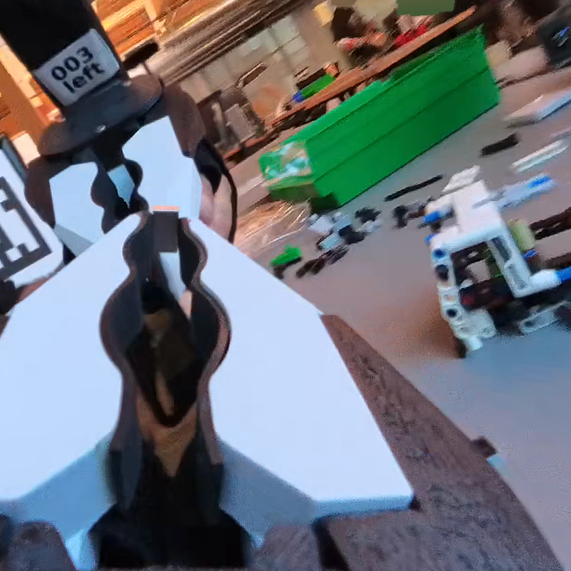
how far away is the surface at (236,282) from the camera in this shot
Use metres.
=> 0.104 m
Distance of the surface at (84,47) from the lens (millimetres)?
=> 229 mm
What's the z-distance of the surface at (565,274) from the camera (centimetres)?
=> 25.2 cm
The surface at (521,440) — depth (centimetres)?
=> 22.0 cm
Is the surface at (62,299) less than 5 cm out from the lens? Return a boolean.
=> False
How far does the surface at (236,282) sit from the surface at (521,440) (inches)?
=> 6.4 in
